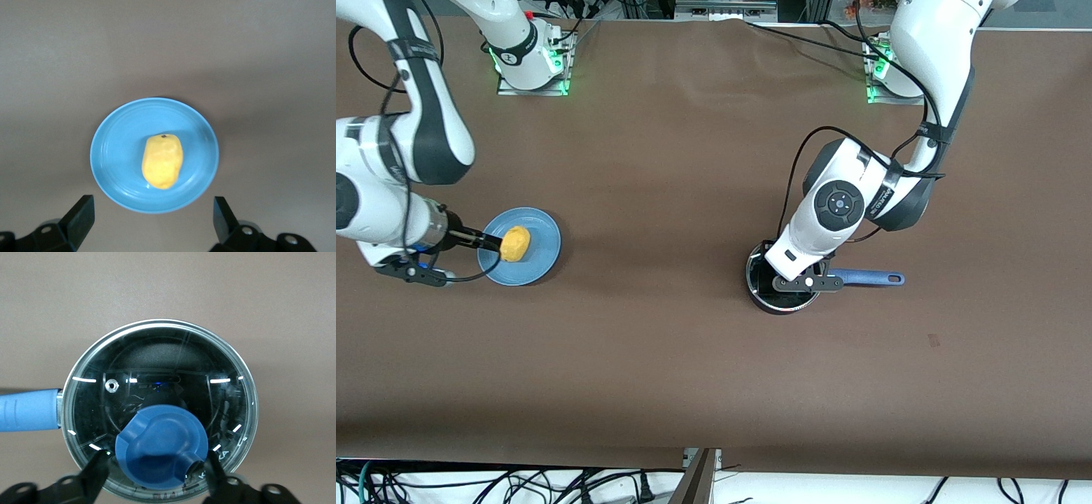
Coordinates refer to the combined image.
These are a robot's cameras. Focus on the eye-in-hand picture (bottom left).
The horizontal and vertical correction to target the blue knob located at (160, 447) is 0.4 cm to the right and 2.0 cm up.
